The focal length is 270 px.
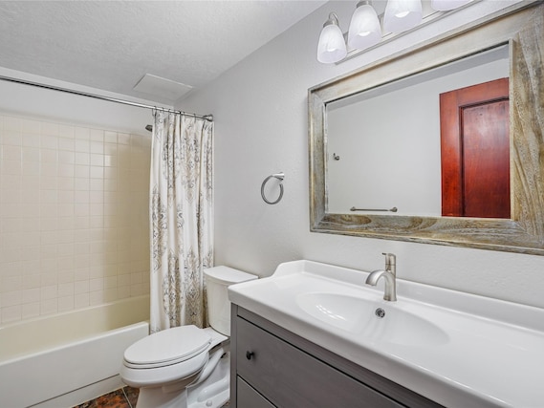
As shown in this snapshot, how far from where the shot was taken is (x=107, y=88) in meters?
2.37

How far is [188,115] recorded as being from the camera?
2080 mm

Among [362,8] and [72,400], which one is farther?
[72,400]

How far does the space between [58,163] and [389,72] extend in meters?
2.48

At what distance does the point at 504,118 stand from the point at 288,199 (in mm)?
972

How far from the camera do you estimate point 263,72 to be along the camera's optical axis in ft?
5.71

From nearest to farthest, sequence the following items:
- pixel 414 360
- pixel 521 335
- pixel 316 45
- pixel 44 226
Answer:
pixel 414 360
pixel 521 335
pixel 316 45
pixel 44 226

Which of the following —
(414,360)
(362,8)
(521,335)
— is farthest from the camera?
(362,8)

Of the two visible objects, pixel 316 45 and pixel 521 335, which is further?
pixel 316 45

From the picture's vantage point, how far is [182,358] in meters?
1.37

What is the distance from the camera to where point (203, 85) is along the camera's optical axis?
2.32m

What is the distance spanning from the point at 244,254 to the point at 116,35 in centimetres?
158

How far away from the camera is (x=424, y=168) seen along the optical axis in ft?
3.41

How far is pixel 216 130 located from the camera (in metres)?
2.19

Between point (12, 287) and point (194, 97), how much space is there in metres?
2.06

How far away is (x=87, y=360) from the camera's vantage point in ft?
5.64

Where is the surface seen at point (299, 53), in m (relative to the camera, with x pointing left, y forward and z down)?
(-0.15, 1.50, -0.83)

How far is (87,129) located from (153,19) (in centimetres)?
131

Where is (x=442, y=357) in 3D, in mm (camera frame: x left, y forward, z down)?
(-373, 600, 337)

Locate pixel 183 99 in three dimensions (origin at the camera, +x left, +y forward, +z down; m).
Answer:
(0.86, 2.63, -1.01)

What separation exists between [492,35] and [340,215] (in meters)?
0.81

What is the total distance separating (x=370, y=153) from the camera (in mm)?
1213

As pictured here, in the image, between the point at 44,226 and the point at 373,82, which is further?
the point at 44,226
